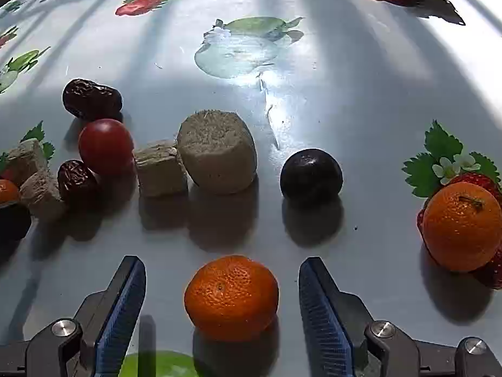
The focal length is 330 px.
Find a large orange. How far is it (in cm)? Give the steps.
Location: (232, 297)
Opposite edges: (184, 298), (278, 298)
Size in the image = 278 − 184 = 94 px
Physical size ≈ 3.1 cm
Depth = focal length × physical size / size in the image = 330 × 3.1 / 94 = 10.9 cm
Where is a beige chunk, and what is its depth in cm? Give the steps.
Location: (214, 142)
Opposite edges: (200, 111), (236, 192)
Size in the image = √((236 − 200)² + (192 − 111)²) = 89 px
Physical size ≈ 4.0 cm
Depth = focal length × physical size / size in the image = 330 × 4.0 / 89 = 14.8 cm
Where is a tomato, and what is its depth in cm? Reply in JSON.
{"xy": [106, 145], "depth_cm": 15.9}
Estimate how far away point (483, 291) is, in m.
0.099
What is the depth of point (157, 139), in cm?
18.7
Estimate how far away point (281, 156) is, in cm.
16.3
